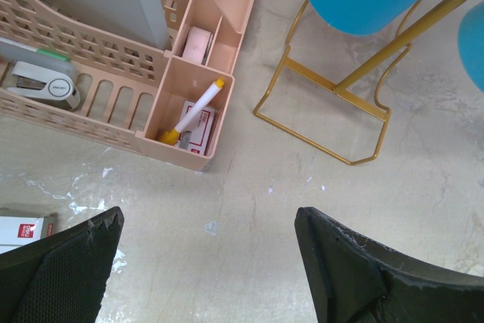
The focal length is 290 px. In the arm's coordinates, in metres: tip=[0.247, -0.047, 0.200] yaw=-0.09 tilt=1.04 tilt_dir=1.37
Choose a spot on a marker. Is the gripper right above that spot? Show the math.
Marker: pixel (198, 106)
Going straight down, the gripper lands at: (189, 218)
Gap right in the image ≈ 0.000 m
Gap up in the image ≈ 0.108 m
Image right, in the arm's axes = (cos(yaw), sin(yaw)) = (cos(-0.09), sin(-0.09)) = (0.996, -0.090)
Image up, in the arm's axes = (-sin(yaw), cos(yaw)) = (0.090, 0.996)
Move = gap right × image right + gap up × image up = 0.000 × (0.996, -0.090) + 0.108 × (0.090, 0.996) = (0.010, 0.108) m
Goal = tip + move = (0.247, -0.047) + (0.010, 0.108) = (0.257, 0.061) m
Distance to move = √(0.010² + 0.108²) = 0.108 m
Lined up (within 0.02 m)? 0.108 ≥ 0.02, so no
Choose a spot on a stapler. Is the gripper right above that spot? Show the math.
Stapler: pixel (42, 77)
Going straight down, the gripper lands at: (189, 218)
Gap right in the image ≈ -0.158 m
Gap up in the image ≈ 0.138 m
Image right, in the arm's axes = (cos(yaw), sin(yaw)) = (cos(-0.09), sin(-0.09)) = (0.996, -0.090)
Image up, in the arm's axes = (-sin(yaw), cos(yaw)) = (0.090, 0.996)
Move = gap right × image right + gap up × image up = -0.158 × (0.996, -0.090) + 0.138 × (0.090, 0.996) = (-0.145, 0.152) m
Goal = tip + move = (0.247, -0.047) + (-0.145, 0.152) = (0.102, 0.105) m
Distance to move = √((-0.145)² + 0.152²) = 0.210 m
Lined up (within 0.02 m)? 0.210 ≥ 0.02, so no
